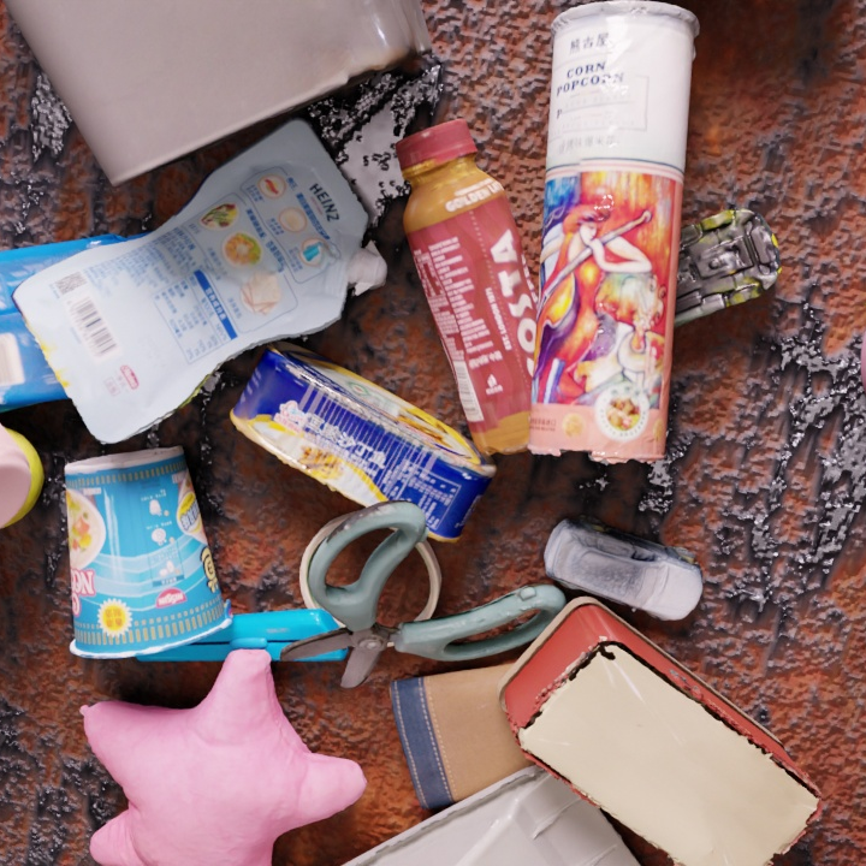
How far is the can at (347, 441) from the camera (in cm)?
61.9
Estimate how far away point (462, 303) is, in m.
0.565
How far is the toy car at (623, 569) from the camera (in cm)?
63.1
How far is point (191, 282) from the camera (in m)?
0.576
